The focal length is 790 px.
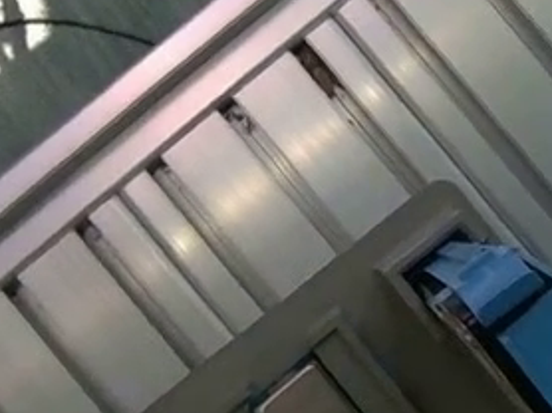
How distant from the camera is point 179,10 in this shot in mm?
1206

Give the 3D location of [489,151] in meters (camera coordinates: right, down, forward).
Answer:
(0.092, -0.023, 0.332)

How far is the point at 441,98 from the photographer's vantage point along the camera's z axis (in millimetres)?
335

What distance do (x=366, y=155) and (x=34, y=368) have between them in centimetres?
16.8

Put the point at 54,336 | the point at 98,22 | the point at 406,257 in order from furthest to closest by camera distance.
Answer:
the point at 98,22 → the point at 54,336 → the point at 406,257

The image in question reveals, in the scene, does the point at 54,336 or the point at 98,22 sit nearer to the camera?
the point at 54,336

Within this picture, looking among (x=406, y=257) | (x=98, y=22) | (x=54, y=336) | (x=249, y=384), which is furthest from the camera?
(x=98, y=22)

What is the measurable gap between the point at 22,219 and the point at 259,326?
0.375 feet

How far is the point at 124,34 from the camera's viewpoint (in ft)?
3.980

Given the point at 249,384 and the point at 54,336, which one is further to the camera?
the point at 54,336

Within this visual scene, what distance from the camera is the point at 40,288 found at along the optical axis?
349 mm

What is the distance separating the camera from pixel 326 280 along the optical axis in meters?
0.328

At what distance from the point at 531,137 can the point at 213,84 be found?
0.139 m

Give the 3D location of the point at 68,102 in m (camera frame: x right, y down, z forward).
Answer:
(-0.307, -0.156, 1.218)

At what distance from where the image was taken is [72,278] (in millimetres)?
348

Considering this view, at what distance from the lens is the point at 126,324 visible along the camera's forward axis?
0.345m

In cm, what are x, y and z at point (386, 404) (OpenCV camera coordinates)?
(4.5, 8.0, 31.6)

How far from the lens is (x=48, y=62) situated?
4.011ft

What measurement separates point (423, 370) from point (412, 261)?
0.188 ft

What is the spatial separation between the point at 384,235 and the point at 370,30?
8.9 centimetres

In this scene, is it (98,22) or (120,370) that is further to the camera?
(98,22)

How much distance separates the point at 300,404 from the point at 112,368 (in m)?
0.084

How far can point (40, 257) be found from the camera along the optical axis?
350mm
